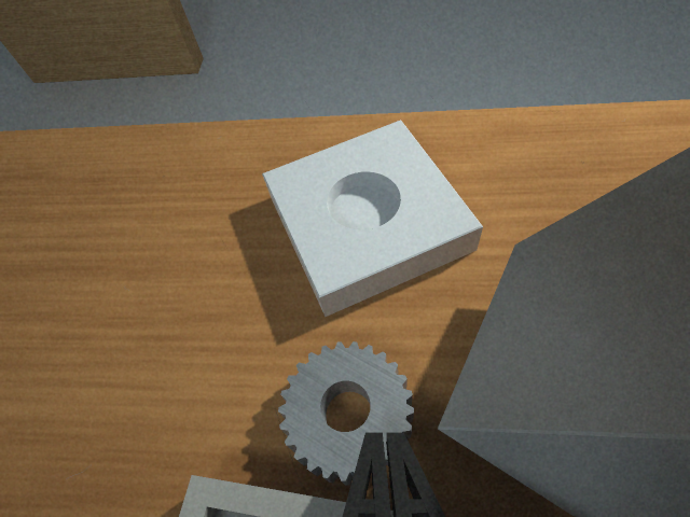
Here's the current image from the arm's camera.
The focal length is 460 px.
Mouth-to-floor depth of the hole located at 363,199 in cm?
Approximately 0.8 cm.

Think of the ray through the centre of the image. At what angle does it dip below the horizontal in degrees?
Approximately 58°.

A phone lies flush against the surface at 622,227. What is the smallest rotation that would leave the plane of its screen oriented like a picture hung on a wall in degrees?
Approximately 25°.

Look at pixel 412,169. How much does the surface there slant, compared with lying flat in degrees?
Approximately 0°.

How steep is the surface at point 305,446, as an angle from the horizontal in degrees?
Approximately 0°.

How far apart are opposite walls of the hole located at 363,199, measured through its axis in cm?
Approximately 2.9 cm.

